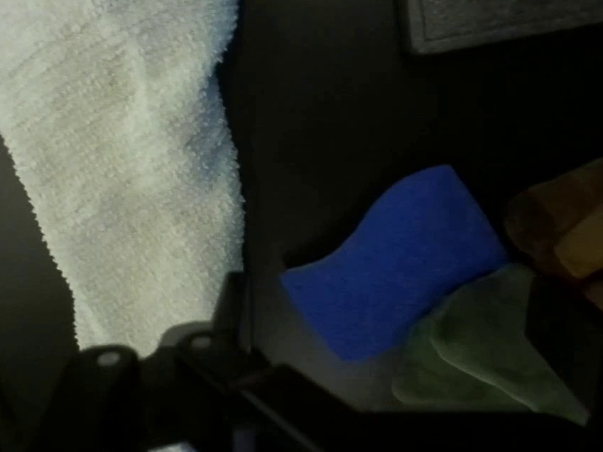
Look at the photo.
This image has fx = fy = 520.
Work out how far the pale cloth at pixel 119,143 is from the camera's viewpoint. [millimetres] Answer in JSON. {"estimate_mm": 259}
